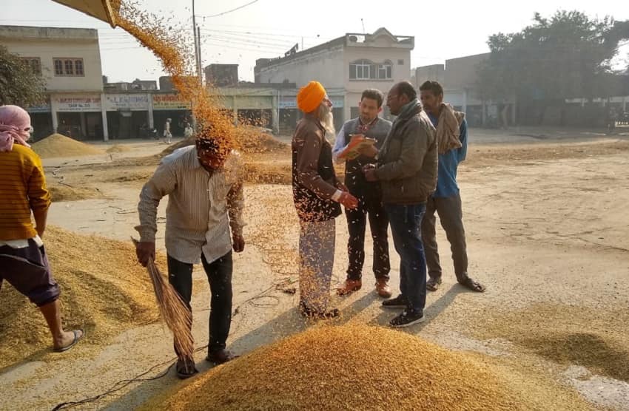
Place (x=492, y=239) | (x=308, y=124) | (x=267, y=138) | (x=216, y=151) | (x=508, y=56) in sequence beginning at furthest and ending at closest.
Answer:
(x=508, y=56) → (x=267, y=138) → (x=492, y=239) → (x=308, y=124) → (x=216, y=151)

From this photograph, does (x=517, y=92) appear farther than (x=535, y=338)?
Yes

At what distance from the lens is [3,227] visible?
3.22m

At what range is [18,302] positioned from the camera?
12.5 ft

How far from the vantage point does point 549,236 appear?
6.63 metres

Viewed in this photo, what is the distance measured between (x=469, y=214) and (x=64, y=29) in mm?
31342

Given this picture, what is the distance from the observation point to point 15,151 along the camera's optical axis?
3240 mm

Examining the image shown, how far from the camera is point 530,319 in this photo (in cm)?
387

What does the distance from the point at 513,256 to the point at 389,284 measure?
5.81 ft

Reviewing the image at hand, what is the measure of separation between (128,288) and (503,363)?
10.0 feet

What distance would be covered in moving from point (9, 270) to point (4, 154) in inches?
29.9

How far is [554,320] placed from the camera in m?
3.81

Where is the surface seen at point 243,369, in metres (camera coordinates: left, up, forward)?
(0.38, -0.87, 2.65)

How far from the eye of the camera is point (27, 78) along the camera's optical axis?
23781mm

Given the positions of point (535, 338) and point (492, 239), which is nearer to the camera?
point (535, 338)

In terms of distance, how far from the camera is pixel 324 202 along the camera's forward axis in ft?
12.7

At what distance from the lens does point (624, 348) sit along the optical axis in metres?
3.24

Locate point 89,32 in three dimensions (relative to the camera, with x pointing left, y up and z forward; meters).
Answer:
(14.38, 11.06, 31.92)

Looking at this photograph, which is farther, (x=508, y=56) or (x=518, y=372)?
(x=508, y=56)

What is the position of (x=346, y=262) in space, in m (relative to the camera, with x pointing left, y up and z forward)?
(-0.35, -0.62, 5.46)

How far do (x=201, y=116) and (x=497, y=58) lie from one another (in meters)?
40.5

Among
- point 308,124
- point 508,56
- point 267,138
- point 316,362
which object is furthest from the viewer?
point 508,56

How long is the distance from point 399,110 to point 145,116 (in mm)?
33969
